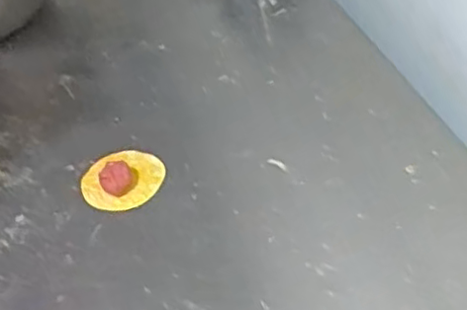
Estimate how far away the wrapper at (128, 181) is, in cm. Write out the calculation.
Endpoints: (80, 180), (165, 180)
True span ~ 8.9 cm
Span in pixels = 165 - 80 = 85 px
Focal length ~ 640 px
Distance = focal length * true span / span in pixels = 640 * 8.9 / 85 = 67.0 cm
